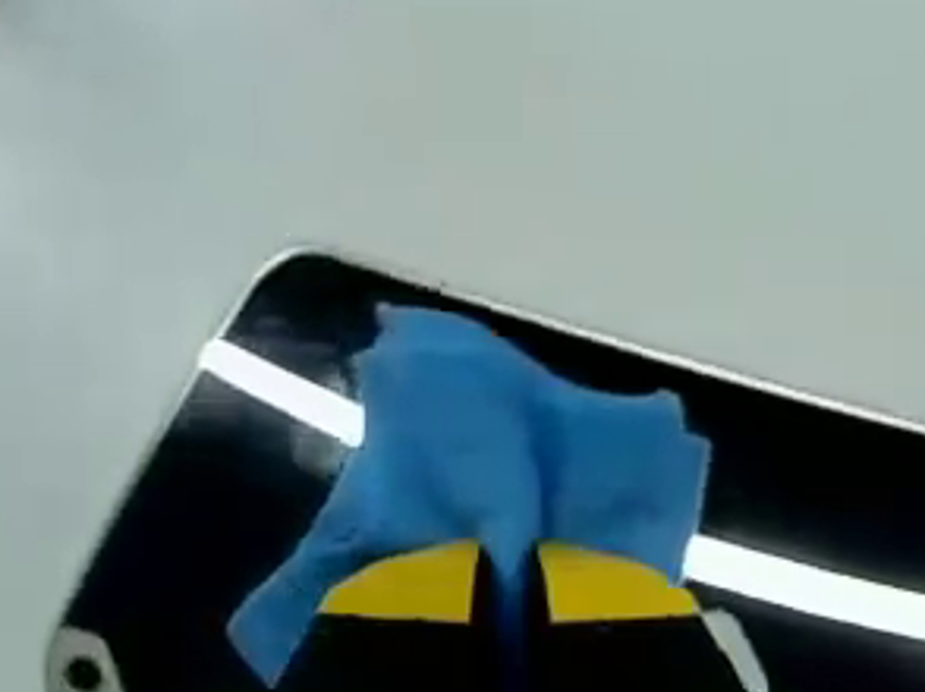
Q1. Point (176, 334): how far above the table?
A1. approximately 0.0 cm

